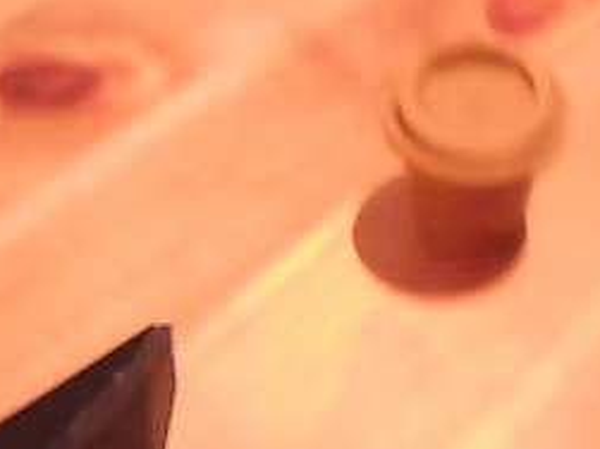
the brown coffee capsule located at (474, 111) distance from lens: 174 millimetres
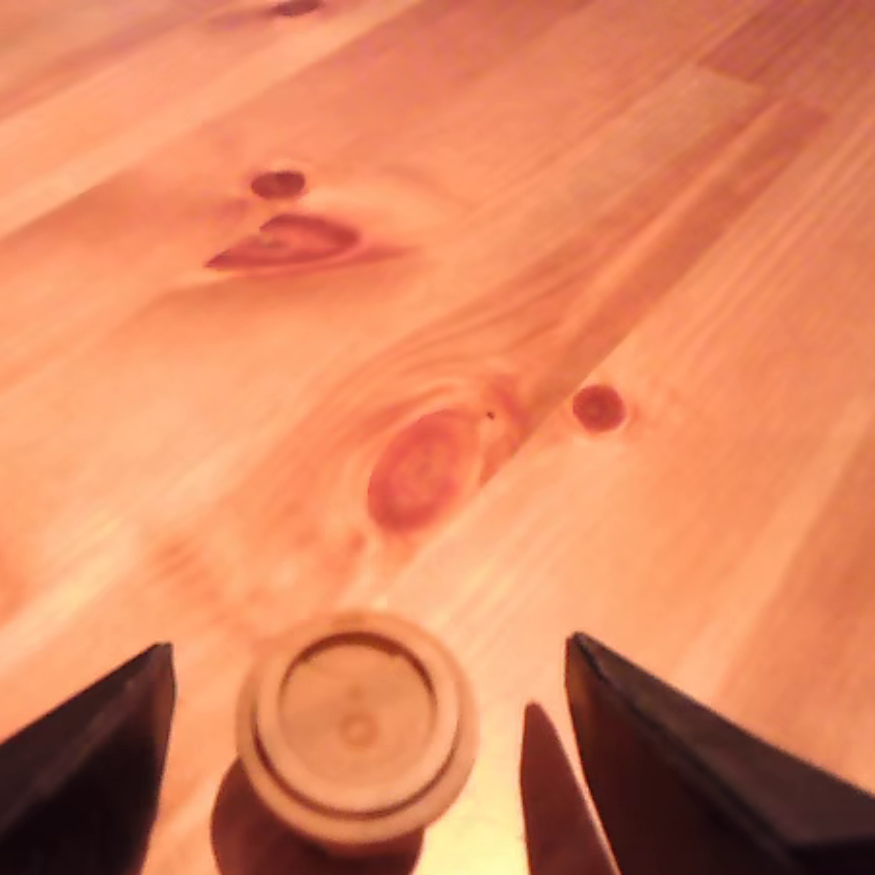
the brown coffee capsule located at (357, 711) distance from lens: 110 millimetres
